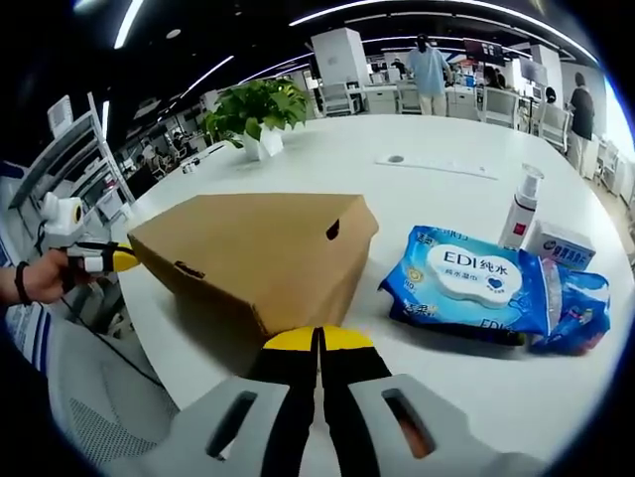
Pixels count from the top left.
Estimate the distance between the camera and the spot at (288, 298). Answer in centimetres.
10.8 cm
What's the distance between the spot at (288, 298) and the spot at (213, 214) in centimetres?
14.6 cm
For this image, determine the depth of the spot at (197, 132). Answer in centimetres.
498.3 cm
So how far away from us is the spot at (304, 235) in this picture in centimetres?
13.9 cm
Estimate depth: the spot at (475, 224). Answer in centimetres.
24.6 cm
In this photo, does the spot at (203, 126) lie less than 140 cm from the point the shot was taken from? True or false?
true
